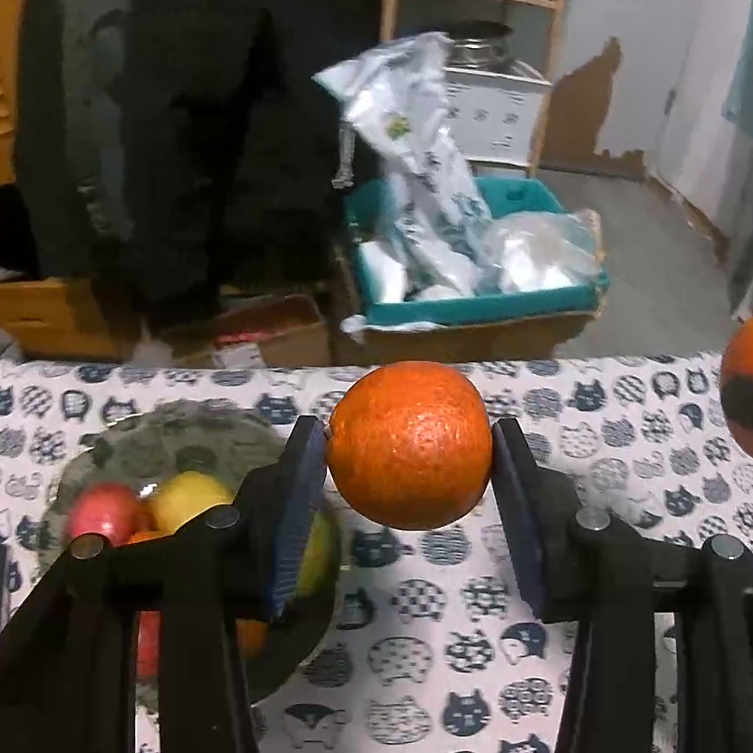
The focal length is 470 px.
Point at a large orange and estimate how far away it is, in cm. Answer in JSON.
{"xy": [408, 458], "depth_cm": 10.4}
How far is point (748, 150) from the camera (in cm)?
132.9
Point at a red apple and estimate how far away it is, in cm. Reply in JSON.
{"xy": [108, 510], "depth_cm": 25.6}
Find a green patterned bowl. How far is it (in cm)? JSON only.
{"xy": [141, 451], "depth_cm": 35.2}
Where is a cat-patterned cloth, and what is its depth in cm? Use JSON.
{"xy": [434, 679], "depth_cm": 23.7}
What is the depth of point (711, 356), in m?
0.490
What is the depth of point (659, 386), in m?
0.456
